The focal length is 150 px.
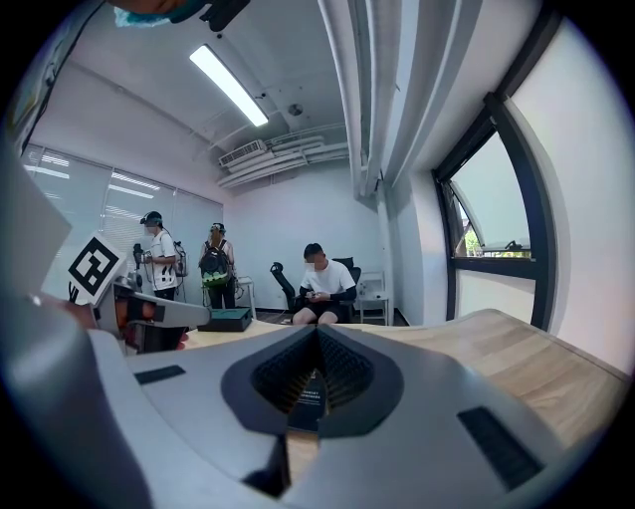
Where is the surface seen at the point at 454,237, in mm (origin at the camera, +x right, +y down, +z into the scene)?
(1197, -144, 1050)

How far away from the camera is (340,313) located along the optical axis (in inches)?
49.26

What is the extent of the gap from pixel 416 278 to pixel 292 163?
98.97 inches

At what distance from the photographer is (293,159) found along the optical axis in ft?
7.65

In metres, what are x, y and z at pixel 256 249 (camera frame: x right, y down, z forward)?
(-1.211, -0.097, 2.860)

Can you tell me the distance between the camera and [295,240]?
104.92 inches

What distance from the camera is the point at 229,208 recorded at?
3.03 metres

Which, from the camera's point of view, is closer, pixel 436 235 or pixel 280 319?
pixel 436 235

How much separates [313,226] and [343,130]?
181.5 cm

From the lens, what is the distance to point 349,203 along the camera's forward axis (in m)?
2.44

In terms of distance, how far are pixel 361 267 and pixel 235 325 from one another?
2091mm

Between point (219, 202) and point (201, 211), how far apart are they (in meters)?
0.50

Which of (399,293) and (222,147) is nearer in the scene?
(399,293)

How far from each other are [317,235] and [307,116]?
2.04m

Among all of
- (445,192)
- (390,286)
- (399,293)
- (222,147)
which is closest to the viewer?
(445,192)

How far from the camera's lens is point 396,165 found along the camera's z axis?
144.3 centimetres

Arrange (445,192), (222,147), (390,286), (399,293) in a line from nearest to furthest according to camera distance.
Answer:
(445,192) < (390,286) < (399,293) < (222,147)

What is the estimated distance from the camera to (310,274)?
5.238ft

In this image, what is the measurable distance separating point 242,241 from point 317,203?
5.695 feet

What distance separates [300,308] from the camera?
1.59 metres

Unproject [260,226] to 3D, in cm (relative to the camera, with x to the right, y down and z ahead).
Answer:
(-113.2, -55.1, 284.8)

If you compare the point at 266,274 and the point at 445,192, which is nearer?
the point at 445,192

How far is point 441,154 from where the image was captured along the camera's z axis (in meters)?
0.88
